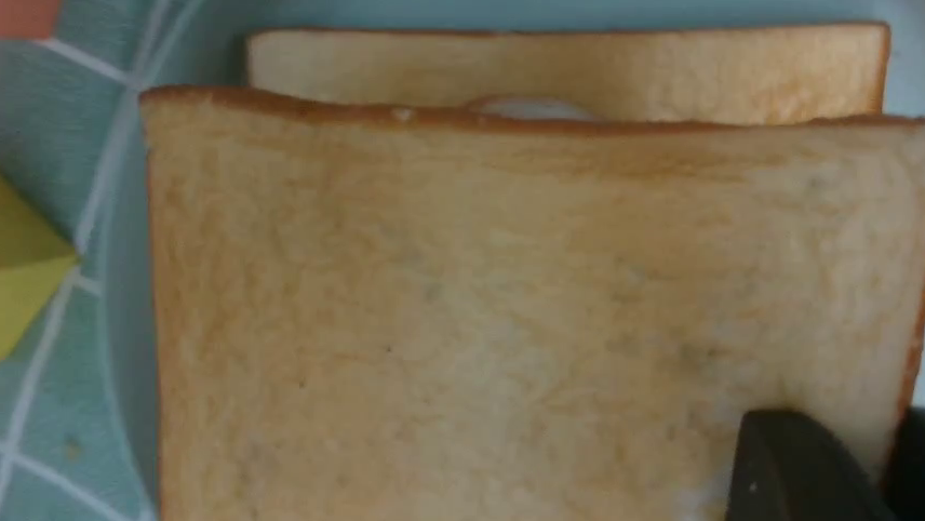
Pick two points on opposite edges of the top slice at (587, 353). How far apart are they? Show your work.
True size ≈ 8.9 cm
Opposite edges: (158, 353), (920, 353)
Size in the image = 920 - 158 = 762 px
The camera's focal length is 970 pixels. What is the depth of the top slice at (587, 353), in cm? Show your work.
Distance from the camera = focal length · true size / size in the image = 970 · 8.9 / 762 = 11.3 cm
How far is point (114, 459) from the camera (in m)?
0.238
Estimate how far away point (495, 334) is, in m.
0.112
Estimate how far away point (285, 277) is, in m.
0.116
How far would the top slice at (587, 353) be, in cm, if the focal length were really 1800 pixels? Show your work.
Distance from the camera = focal length · true size / size in the image = 1800 · 8.9 / 762 = 21.0 cm
